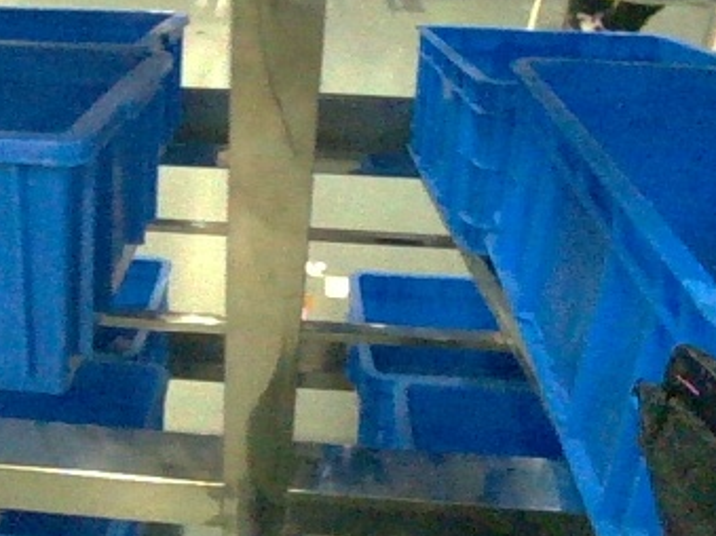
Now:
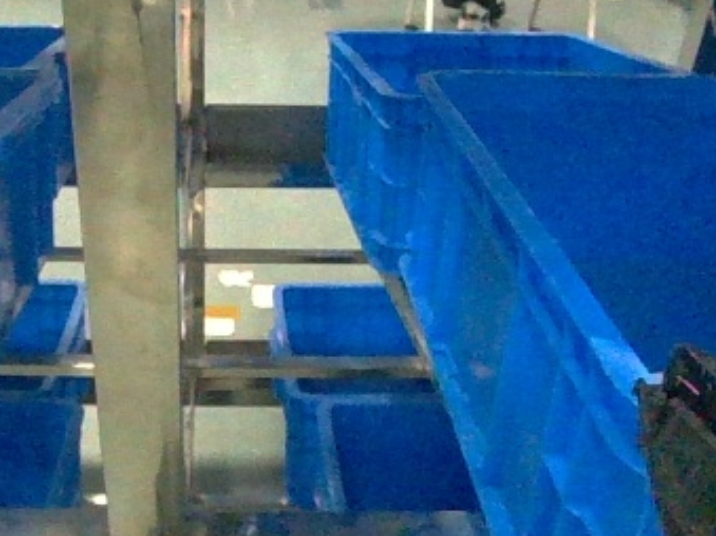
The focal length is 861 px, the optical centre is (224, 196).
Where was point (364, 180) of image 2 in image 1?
[452, 164]
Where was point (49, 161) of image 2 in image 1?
[157, 135]
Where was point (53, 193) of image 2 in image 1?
[157, 167]
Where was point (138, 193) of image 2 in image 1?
[283, 132]
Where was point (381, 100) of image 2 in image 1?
[475, 86]
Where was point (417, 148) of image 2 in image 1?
[509, 131]
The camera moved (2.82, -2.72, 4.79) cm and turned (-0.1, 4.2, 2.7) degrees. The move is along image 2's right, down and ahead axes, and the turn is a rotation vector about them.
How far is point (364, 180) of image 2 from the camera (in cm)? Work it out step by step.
Match in image 1: (452, 164)
Lens distortion: small
Corrected for the turn = (452, 164) rotated by (0.1, -4.2, -2.7) degrees = (384, 154)
Shift in y = 154 − 180 = -26 px
Pixels from centre = 154 − 196 = -42 px
Depth = (focal length × move down − pixels from centre × move ahead) / shift = (861 × (-2.72) − (-42) × 4.79) / (-26) = (-2341.92 − (-201.18)) / (-26) = -2140.74 / (-26) = 82.3 cm
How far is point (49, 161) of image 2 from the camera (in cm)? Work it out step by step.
Match in image 1: (157, 135)
Lens distortion: small
Corrected for the turn = (157, 135) rotated by (0.1, -4.2, -2.7) degrees = (90, 138)
Shift in x = 90 − 49 = 41 px
Pixels from centre = 90 − 224 = -134 px
Depth = (focal length × move right − pixels from centre × move ahead) / shift = (861 × 2.82 − (-134) × 4.79) / 41 = (2428.02 − (-641.86)) / 41 = 3069.88 / 41 = 74.9 cm
